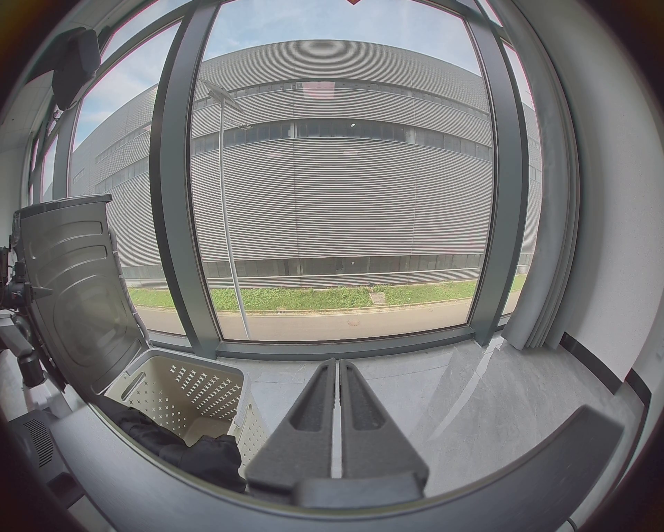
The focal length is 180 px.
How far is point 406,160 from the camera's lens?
2.031 ft

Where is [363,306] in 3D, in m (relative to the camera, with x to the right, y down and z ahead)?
(0.145, 0.189, 0.823)

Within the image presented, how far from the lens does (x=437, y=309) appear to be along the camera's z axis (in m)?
0.864

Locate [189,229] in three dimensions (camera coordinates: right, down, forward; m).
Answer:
(-0.602, -0.156, 0.623)

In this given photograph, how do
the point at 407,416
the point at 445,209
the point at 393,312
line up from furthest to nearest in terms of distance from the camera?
the point at 393,312, the point at 445,209, the point at 407,416

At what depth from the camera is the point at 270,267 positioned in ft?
2.406

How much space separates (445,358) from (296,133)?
1.193 meters

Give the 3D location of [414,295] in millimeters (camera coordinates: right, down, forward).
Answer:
(397, 143, 826)

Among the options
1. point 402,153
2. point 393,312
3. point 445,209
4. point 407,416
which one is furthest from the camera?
point 393,312

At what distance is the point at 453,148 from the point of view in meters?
0.601

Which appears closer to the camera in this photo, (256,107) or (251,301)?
(256,107)

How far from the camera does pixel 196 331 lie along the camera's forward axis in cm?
63.4

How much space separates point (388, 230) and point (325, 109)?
0.535 m

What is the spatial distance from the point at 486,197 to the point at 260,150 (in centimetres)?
103.5

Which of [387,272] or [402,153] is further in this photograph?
[387,272]

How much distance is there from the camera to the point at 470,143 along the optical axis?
1.936 ft

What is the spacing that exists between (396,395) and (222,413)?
2.116 feet

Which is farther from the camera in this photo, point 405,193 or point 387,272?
point 387,272

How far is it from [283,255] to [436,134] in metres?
0.822

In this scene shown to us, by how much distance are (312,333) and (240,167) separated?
31.42 inches

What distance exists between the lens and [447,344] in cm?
83.5

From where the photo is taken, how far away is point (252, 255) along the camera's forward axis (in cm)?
70.9

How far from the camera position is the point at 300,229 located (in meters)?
0.688
